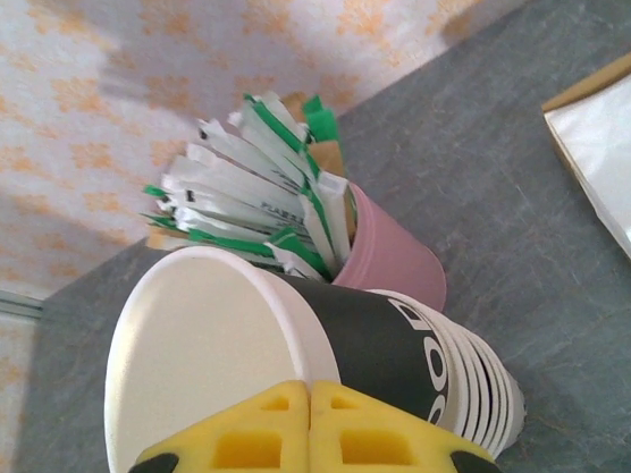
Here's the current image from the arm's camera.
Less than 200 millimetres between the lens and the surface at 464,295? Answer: No
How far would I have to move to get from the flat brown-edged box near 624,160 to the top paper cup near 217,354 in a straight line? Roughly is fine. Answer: 311 millimetres
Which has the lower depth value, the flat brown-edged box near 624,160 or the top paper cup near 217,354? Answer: The top paper cup
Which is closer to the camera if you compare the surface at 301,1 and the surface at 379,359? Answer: The surface at 379,359
